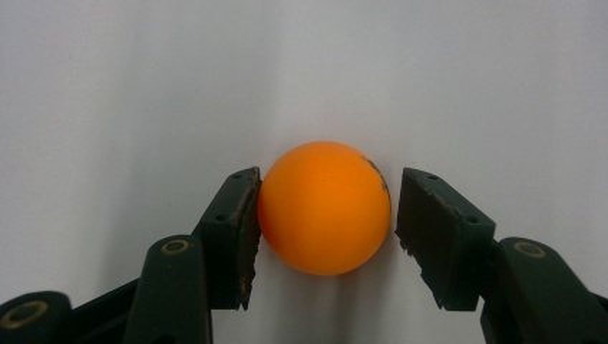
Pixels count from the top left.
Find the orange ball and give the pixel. [324, 208]
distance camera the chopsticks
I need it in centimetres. No chopsticks in view, so I can't say.
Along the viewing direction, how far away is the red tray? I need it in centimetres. This photo doesn't show any red tray.
